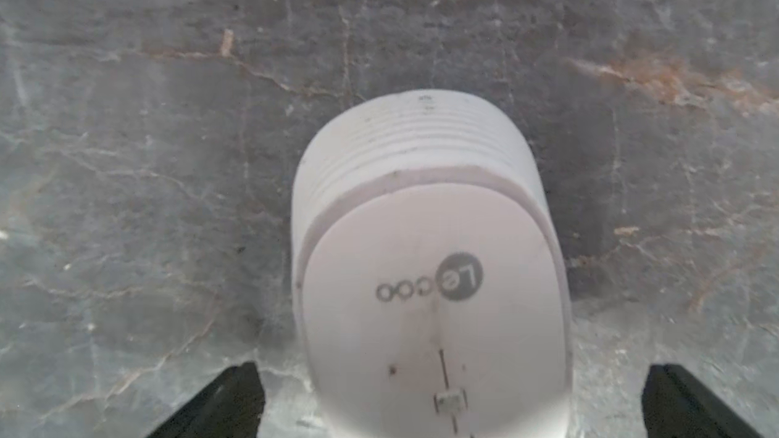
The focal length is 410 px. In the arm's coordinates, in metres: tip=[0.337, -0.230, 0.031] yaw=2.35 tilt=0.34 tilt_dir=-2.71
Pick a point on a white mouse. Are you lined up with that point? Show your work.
White mouse: pixel (424, 288)
Going straight down, the gripper lands at: (445, 392)
Offset right in the picture: about -0.005 m
Offset up in the picture: about 0.029 m
Picture right, in the arm's axes = (cos(yaw), sin(yaw)) = (cos(2.35), sin(2.35)) = (-0.703, 0.711)
Picture up, in the arm's axes = (-sin(yaw), cos(yaw)) = (-0.711, -0.703)
Move = offset right * picture right + offset up * picture up = -0.005 * (-0.703, 0.711) + 0.029 * (-0.711, -0.703) = (-0.017, -0.024) m
New position = tip + move = (0.337, -0.230) + (-0.017, -0.024) = (0.320, -0.254) m
Length of the move = sqrt((-0.017)^2 + (-0.024)^2) = 0.029 m
Lined up (within 0.02 m)? 0.029 >= 0.02, so no
